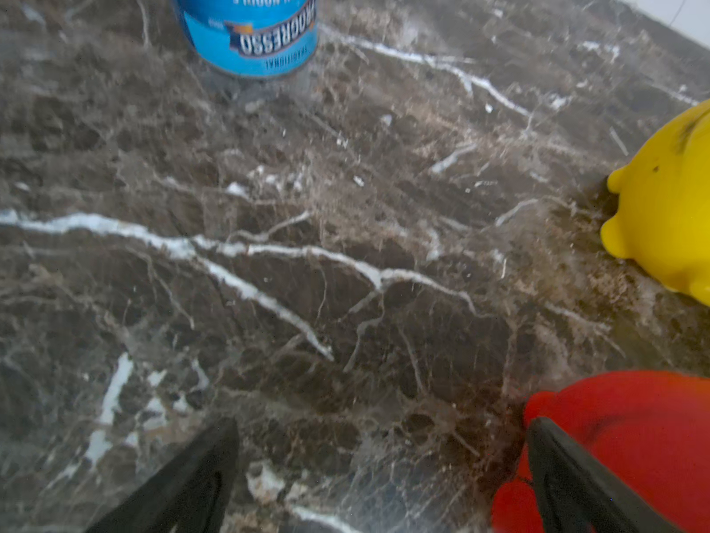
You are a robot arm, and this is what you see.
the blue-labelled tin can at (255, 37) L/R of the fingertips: Left.
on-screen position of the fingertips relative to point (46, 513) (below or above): Above.
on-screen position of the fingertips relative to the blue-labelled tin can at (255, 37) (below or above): Below.
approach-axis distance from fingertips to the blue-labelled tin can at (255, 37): 0.14 m.
